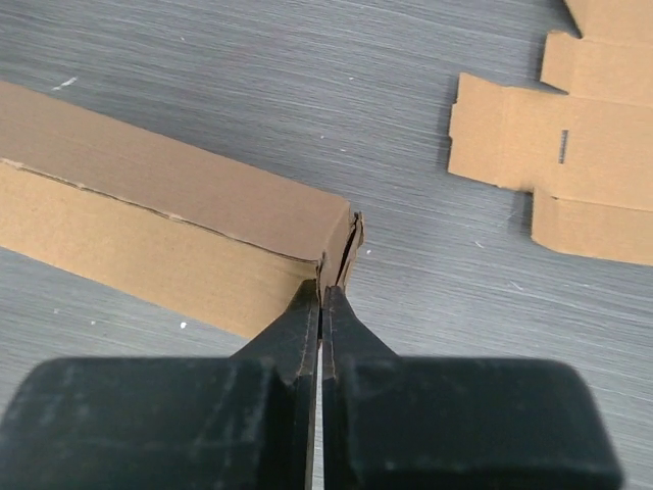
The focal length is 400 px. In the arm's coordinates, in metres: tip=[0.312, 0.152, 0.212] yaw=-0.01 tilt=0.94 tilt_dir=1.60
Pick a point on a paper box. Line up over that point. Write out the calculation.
Paper box: at (214, 239)
Going straight down, the gripper lands at: (335, 280)
Offset right in the image ≈ -0.037 m
Offset up in the image ≈ 0.020 m
Image right, in the arm's axes = (cos(yaw), sin(yaw)) = (cos(-0.01), sin(-0.01)) = (1.000, -0.010)
Image up, in the arm's axes = (-sin(yaw), cos(yaw)) = (0.010, 1.000)
Move = offset right × image right + offset up × image up = -0.037 × (1.000, -0.010) + 0.020 × (0.010, 1.000) = (-0.037, 0.020) m
New position = tip + move = (0.312, 0.152) + (-0.037, 0.020) = (0.275, 0.172) m
Length of the move = √((-0.037)² + 0.020²) = 0.042 m
Lined up already (within 0.02 m)? 0.042 ≥ 0.02, so no
